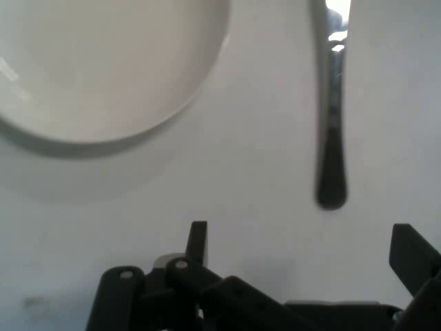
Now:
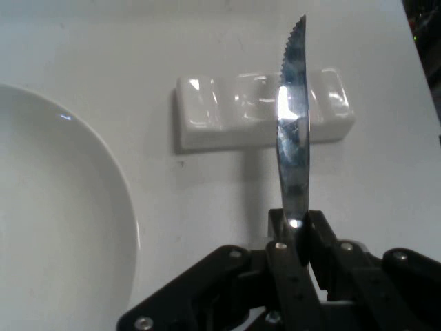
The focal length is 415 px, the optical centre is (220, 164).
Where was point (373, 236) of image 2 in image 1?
[401, 38]
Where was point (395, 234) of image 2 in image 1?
[419, 38]
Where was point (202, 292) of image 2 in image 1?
on the gripper
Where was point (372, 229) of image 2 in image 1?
[401, 32]
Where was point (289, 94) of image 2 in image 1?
out of view
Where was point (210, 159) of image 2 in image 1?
out of view
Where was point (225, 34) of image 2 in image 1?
out of view
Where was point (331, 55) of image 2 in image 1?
out of view
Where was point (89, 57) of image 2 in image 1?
out of view
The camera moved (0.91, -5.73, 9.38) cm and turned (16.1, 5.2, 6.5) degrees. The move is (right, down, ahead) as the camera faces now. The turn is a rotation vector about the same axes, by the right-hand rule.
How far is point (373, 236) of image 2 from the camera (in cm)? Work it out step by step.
In image 1: (401, 38)
Lens distortion: small
With the camera's turn undone = (401, 38) rotated by (-16.1, -5.2, -6.5) degrees = (343, 144)
Disparity in y = 144 − 236 = -92 px
Pixels from centre = 144 − 164 = -20 px
Depth = (focal length × move down − pixels from centre × move ahead) ÷ disparity = (415 × (-5.73) − (-20) × 9.38) ÷ (-92) = (-2377.95 − (-187.6)) ÷ (-92) = -2190.35 ÷ (-92) = 23.8 cm
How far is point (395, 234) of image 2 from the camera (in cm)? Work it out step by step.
In image 1: (419, 38)
Lens distortion: small
With the camera's turn undone = (419, 38) rotated by (-16.1, -5.2, -6.5) degrees = (358, 143)
Disparity in y = 143 − 234 = -91 px
Pixels from centre = 143 − 164 = -21 px
Depth = (focal length × move down − pixels from centre × move ahead) ÷ disparity = (415 × (-5.73) − (-21) × 9.38) ÷ (-91) = (-2377.95 − (-196.98)) ÷ (-91) = -2180.97 ÷ (-91) = 24.0 cm
